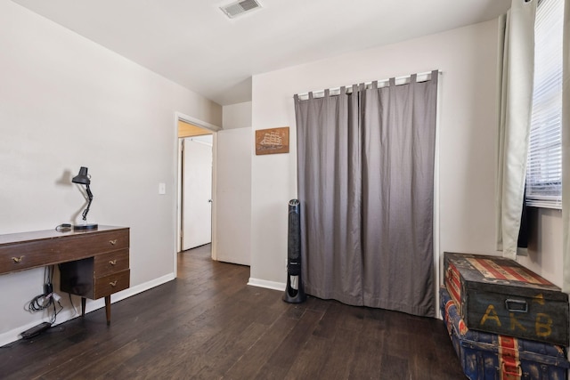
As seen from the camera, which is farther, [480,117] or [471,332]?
[480,117]

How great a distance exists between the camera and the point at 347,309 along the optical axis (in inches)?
93.4

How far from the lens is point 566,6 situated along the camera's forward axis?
1146 mm

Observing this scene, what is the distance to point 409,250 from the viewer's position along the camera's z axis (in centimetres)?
221

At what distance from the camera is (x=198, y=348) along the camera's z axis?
5.79 ft

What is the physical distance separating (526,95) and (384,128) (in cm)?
95

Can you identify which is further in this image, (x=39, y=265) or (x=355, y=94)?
(x=355, y=94)

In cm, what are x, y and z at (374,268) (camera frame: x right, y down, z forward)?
(84, 73, 235)

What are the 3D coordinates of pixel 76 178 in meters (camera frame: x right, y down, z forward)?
(-1.69, -0.09, 2.03)

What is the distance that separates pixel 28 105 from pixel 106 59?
0.86 metres

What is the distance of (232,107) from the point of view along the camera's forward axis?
4.05 meters

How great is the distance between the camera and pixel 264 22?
2.08m

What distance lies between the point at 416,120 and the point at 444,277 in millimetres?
1355

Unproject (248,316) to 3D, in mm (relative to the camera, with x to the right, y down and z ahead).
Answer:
(-319, 1120, 2225)

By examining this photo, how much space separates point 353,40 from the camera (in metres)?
2.32

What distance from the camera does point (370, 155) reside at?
234cm

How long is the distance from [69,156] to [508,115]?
3362mm

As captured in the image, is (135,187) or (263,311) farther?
(135,187)

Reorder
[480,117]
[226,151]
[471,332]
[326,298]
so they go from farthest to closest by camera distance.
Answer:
[226,151] > [326,298] > [480,117] > [471,332]

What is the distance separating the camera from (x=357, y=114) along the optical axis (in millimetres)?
2412

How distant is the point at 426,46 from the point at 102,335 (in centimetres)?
360

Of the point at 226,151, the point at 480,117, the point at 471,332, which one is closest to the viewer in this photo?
the point at 471,332

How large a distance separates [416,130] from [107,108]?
115 inches
